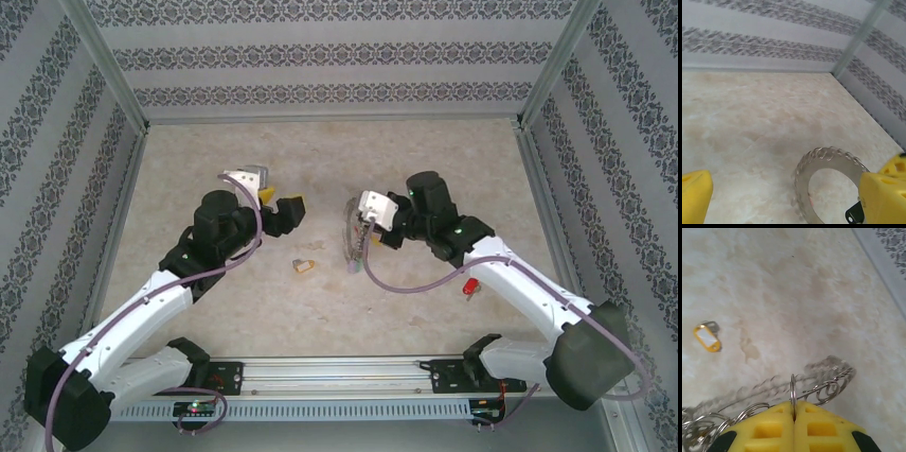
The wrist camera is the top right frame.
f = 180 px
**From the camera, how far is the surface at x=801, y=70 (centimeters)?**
approximately 78.2 cm

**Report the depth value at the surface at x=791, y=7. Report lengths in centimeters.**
approximately 56.1 cm

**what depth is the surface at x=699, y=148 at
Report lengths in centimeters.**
approximately 35.1 cm

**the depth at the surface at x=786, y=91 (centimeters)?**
approximately 61.2 cm

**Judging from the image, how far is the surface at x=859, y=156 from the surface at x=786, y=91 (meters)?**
approximately 0.299 m

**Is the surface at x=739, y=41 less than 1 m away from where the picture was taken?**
yes

